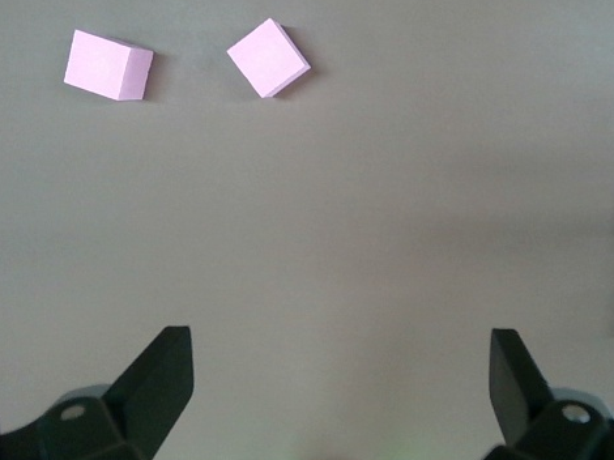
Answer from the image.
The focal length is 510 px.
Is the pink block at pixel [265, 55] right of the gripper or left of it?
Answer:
left
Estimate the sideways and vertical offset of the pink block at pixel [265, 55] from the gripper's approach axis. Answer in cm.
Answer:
10.6 left, then 14.8 up
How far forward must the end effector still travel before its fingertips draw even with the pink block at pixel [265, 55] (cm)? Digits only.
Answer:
39.6
